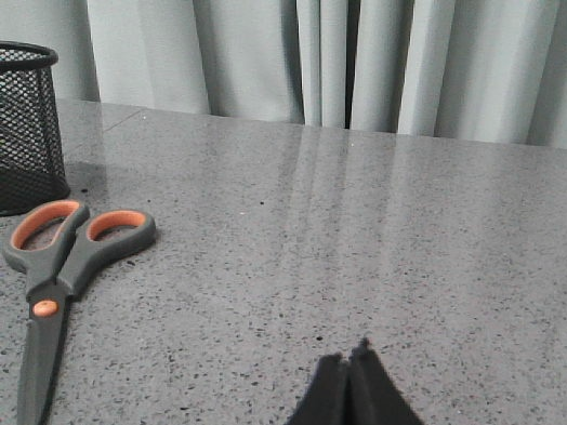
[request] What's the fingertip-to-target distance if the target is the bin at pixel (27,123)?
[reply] The gap is 32.9 cm.
